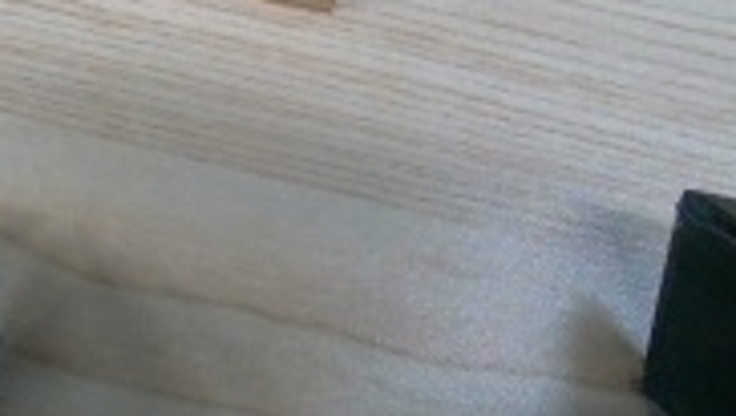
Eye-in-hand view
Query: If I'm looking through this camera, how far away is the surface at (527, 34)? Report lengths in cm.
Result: The distance between the lens and the surface at (527, 34) is 13.4 cm.
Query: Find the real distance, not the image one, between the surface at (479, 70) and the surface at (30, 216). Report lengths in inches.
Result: The straight-line distance between the surface at (479, 70) and the surface at (30, 216) is 2.6 in.
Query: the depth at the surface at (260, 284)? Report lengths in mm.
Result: In camera coordinates, the surface at (260, 284) has a depth of 109 mm.
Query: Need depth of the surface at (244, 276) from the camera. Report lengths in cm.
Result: The camera is separated from the surface at (244, 276) by 10.9 cm.
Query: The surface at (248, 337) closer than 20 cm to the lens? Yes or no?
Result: Yes
